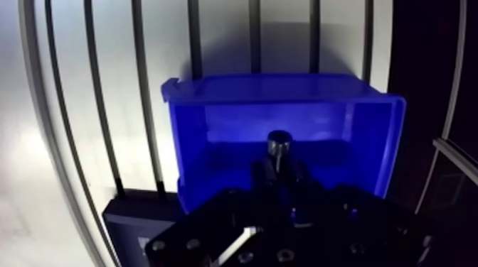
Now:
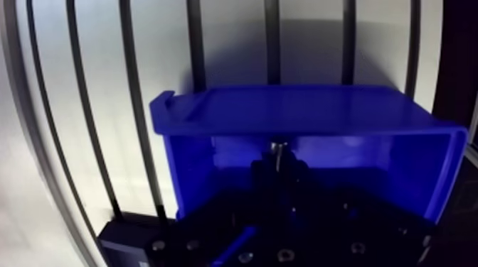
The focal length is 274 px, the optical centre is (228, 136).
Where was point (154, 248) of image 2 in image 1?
on the gripper
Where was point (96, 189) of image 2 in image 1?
[102, 168]
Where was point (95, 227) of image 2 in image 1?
[98, 207]
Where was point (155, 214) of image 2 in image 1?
[155, 190]
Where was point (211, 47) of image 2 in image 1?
[207, 44]
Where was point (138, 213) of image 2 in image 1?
[139, 189]
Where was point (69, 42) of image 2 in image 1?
[85, 39]
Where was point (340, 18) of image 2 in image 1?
[307, 21]
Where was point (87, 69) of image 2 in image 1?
[101, 61]
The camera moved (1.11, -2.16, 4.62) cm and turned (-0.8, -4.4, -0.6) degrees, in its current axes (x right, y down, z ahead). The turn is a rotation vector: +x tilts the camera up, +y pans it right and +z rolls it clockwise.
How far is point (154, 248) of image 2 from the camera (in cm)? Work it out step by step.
Match in image 1: it moves with the camera, so can't triangulate
Depth ≈ 9.1 cm
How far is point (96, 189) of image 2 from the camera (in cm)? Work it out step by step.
Match in image 1: (102, 168)
Lens distortion: too large to triangulate
Depth ≈ 24.1 cm
